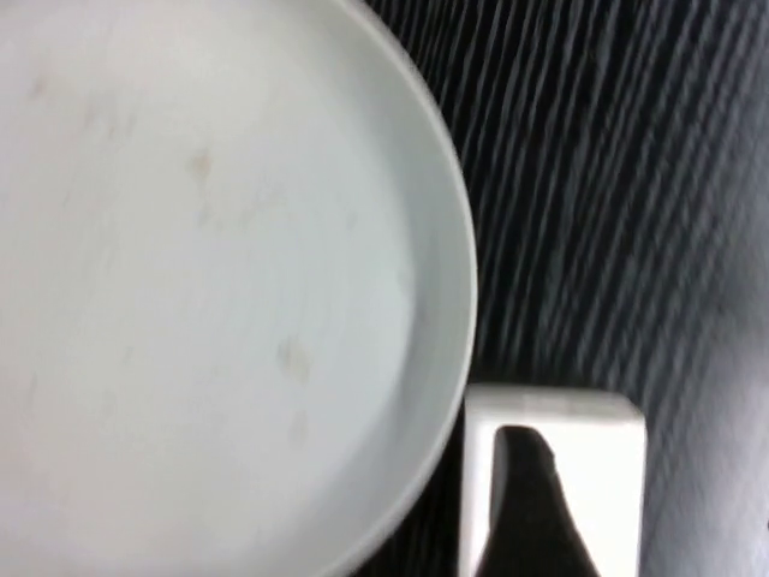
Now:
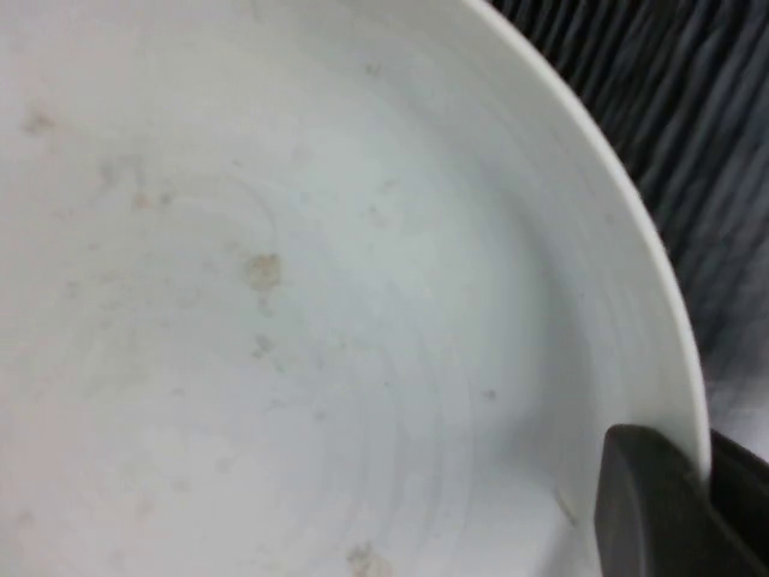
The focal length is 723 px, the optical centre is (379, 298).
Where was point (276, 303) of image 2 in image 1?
[224, 219]
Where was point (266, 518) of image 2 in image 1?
[238, 378]
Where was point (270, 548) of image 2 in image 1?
[244, 399]
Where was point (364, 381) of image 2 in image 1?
[293, 266]
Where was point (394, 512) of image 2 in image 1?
[328, 356]
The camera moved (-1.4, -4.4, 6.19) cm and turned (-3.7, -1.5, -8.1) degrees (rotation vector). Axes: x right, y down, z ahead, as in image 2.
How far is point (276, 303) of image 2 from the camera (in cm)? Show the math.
In image 1: (224, 219)
Lens distortion: small
Without the rotation = (224, 219) rotated by (3.7, 1.5, 8.1) degrees = (258, 152)
Parallax in y = 152 - 303 = -151 px
Pixels from centre = 152 - 298 = -146 px
Depth = (focal length · move down - pixels from centre · move ahead) / parallax = (723 · (-4.4) - (-146) · 6.19) / (-151) = (-3181.2 - (-903.74)) / (-151) = -2277.46 / (-151) = 15.1 cm
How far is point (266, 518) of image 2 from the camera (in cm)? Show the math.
In image 1: (238, 378)
Lens distortion: small
Without the rotation = (238, 378) rotated by (3.7, 1.5, 8.1) degrees = (252, 312)
Parallax in y = 312 - 518 = -206 px
Pixels from centre = 312 - 298 = 14 px
Depth = (focal length · move down - pixels from centre · move ahead) / parallax = (723 · (-4.4) - 14 · 6.19) / (-206) = (-3181.2 - 86.66) / (-206) = -3267.86 / (-206) = 15.9 cm
